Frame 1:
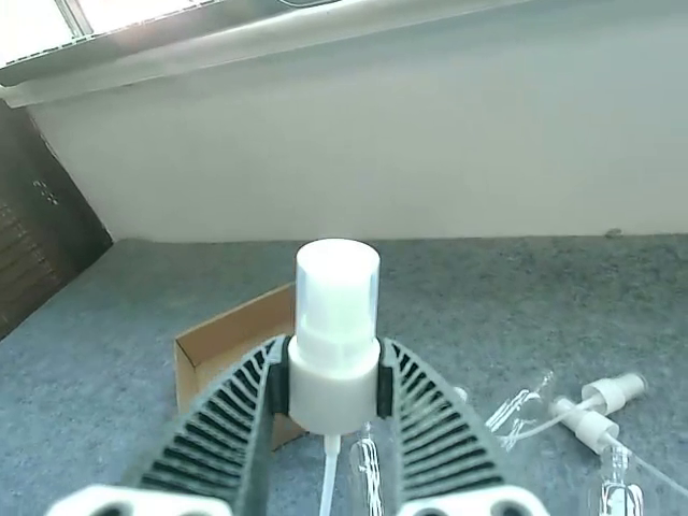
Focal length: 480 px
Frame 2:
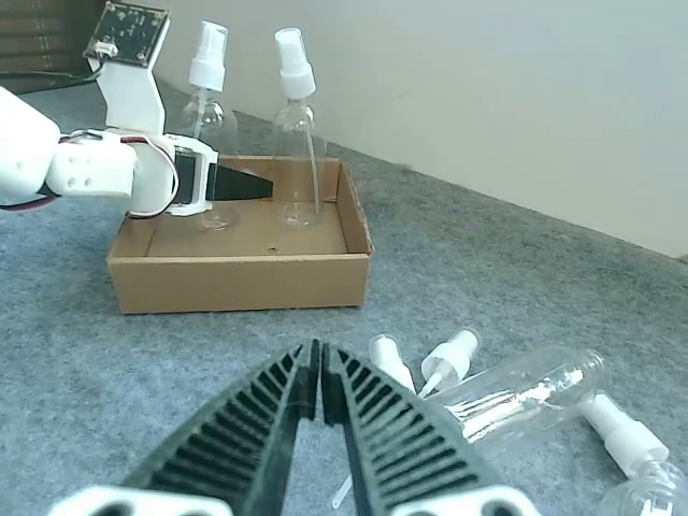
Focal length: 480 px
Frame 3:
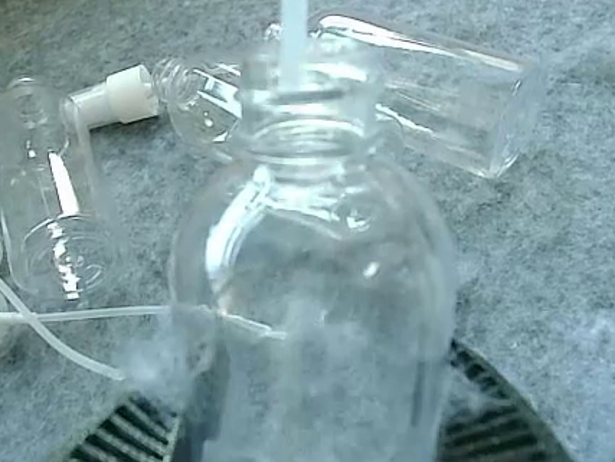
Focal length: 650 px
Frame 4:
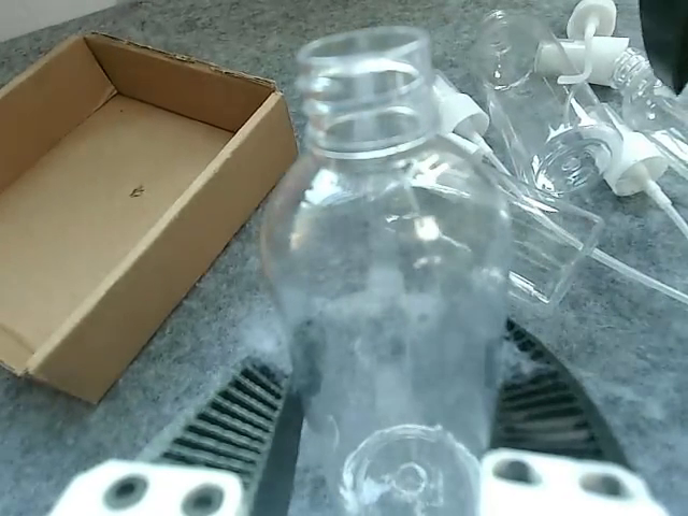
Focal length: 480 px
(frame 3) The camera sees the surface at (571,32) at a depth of 0.291 m.
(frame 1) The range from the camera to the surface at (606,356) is 0.379 m.
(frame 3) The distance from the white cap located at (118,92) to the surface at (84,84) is 0.049 m.
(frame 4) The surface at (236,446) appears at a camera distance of 0.091 m.
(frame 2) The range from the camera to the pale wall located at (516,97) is 0.430 m.
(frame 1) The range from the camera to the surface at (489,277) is 0.485 m.
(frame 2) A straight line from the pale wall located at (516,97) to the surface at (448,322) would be 0.229 m long.
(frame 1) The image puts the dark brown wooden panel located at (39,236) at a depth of 0.731 m.
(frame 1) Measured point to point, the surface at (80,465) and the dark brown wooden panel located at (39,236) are 0.429 m apart.
